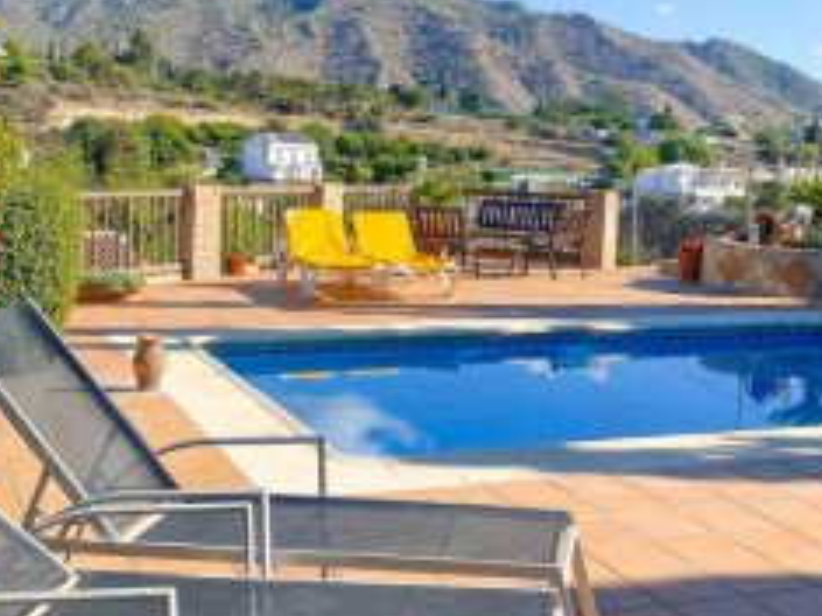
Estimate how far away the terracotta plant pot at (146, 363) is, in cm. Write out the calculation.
Endpoints: (147, 334), (147, 392)
Actual size ~ 34.7 cm
Apparent size = 392 - 334 = 58 px
Focal length ~ 1250 px
Depth = focal length * actual size / apparent size = 1250 * 34.7 / 58 = 747.8 cm
